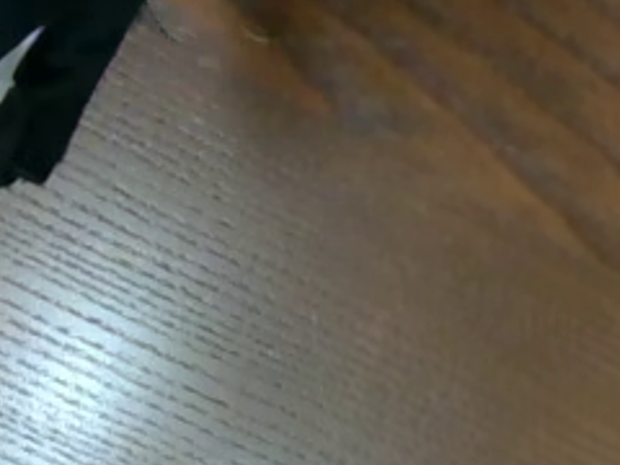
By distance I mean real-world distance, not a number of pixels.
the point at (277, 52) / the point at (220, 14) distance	0.016 metres
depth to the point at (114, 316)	0.217 metres
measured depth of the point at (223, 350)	0.220 metres
